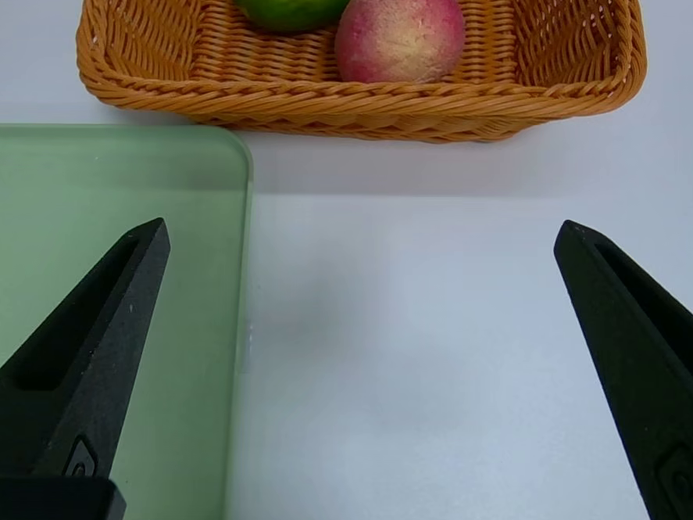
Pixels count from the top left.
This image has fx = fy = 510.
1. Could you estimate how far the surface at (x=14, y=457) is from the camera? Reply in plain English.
The surface at (x=14, y=457) is at a depth of 65mm.
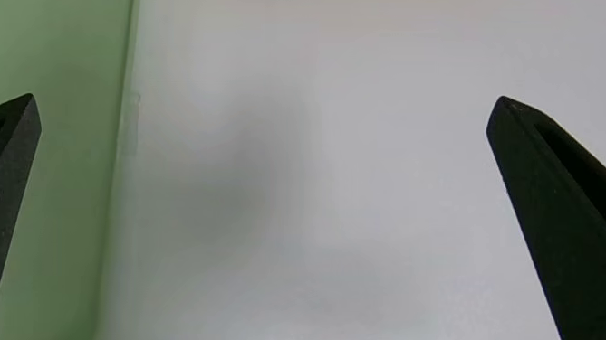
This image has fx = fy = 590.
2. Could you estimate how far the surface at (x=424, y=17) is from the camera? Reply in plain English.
The surface at (x=424, y=17) is at a depth of 315mm.
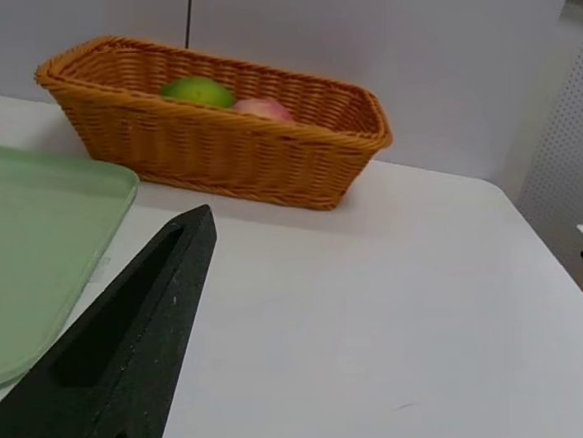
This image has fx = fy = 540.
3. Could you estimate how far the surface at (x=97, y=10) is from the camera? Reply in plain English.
The surface at (x=97, y=10) is at a depth of 614mm.
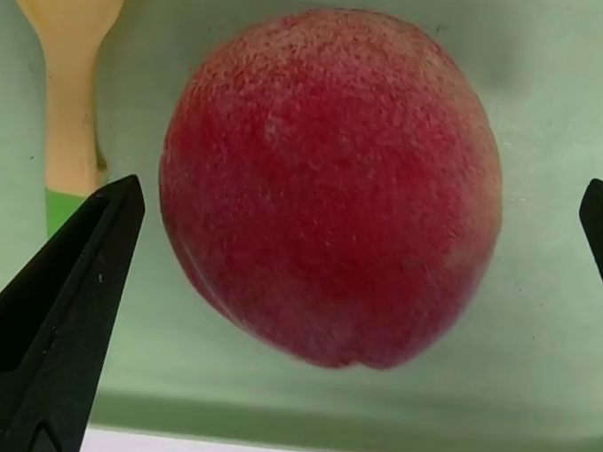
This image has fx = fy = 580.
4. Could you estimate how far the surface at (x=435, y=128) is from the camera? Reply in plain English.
The surface at (x=435, y=128) is at a depth of 98mm.
